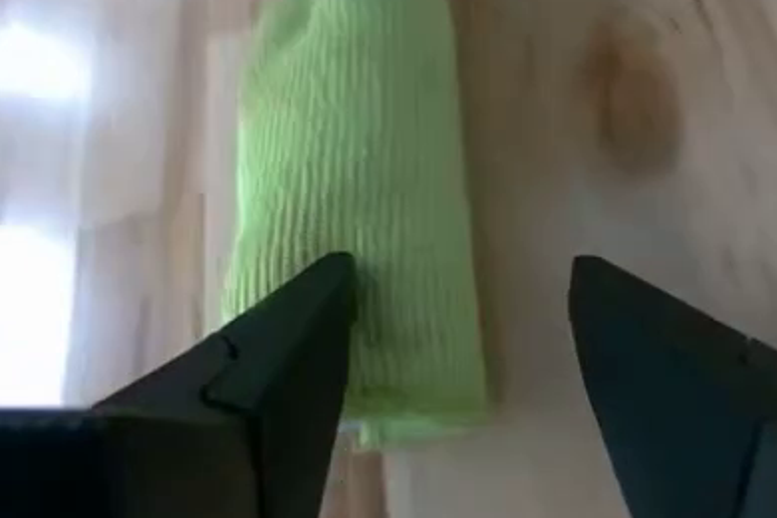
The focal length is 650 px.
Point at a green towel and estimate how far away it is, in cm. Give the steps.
Location: (351, 138)
Edge pixels: (238, 171), (461, 150)
Apparent size = sqrt((461 - 238)^2 + (171 - 150)^2) = 224 px
Physical size: about 4.3 cm
Distance = focal length * physical size / apparent size = 650 * 4.3 / 224 = 12.5 cm
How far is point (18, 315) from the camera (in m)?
0.163
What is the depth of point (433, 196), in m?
0.118
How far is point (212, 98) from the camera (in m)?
0.163
